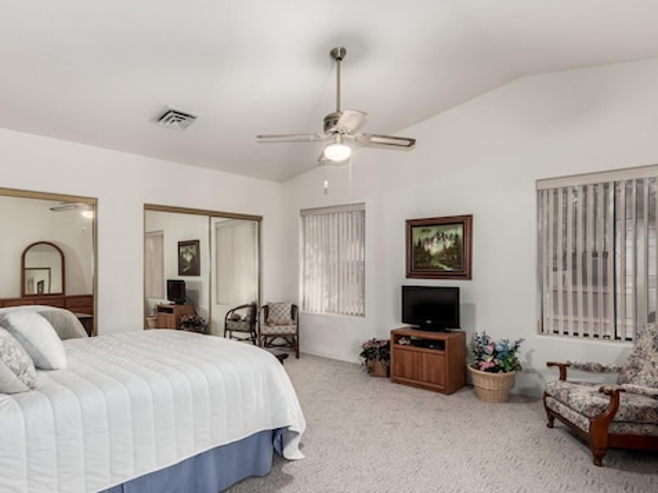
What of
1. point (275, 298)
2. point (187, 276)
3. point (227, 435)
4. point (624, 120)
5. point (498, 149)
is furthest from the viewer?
point (275, 298)

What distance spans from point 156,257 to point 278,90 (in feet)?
8.27

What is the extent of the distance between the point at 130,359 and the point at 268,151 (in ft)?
11.0

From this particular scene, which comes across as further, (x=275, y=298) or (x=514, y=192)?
(x=275, y=298)

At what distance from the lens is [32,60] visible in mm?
3027

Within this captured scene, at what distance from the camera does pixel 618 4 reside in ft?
9.33

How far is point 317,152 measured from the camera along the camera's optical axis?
5503 mm

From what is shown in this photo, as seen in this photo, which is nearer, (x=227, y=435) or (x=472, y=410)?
(x=227, y=435)

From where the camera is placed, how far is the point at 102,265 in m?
4.50

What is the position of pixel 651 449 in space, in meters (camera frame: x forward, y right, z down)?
(2.77, 2.12, 1.34)

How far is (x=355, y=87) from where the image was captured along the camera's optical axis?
13.3 ft

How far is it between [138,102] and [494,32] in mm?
3036

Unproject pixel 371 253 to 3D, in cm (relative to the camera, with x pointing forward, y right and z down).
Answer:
(546, 54, 9)

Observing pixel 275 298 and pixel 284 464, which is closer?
pixel 284 464

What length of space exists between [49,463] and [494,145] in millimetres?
4446

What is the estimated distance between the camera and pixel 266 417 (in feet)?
8.39

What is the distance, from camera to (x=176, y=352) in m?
2.67

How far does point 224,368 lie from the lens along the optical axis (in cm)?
243

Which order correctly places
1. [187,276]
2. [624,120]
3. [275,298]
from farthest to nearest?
[275,298]
[187,276]
[624,120]

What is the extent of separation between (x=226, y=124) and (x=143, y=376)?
300 centimetres

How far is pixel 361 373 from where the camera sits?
509cm

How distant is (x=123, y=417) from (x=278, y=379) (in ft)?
3.05

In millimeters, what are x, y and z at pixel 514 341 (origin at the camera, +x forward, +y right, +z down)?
(4322, 1896, 977)
